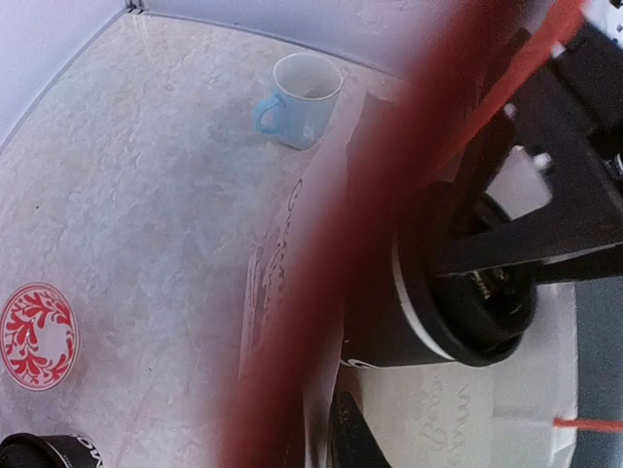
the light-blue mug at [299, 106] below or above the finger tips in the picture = above
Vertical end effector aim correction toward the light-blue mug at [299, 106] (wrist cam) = up
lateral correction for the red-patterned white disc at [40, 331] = left
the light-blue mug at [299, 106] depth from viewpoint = 14.3 in
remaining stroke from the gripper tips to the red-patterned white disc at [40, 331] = 6.3 in
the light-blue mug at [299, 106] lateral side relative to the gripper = left
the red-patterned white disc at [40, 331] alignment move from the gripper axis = left: 12.4 in, down: 5.7 in
